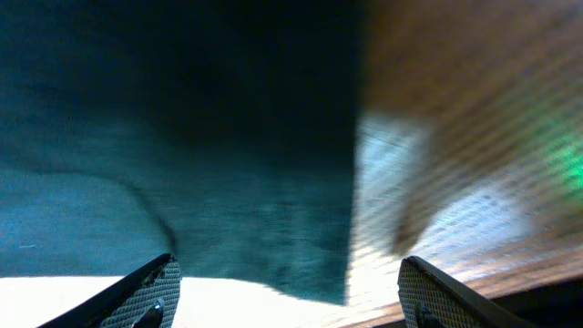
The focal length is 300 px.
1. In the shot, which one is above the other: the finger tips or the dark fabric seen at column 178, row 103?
the dark fabric seen at column 178, row 103
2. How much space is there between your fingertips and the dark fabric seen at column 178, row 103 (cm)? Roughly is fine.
around 6 centimetres
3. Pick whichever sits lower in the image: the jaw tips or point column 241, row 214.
the jaw tips
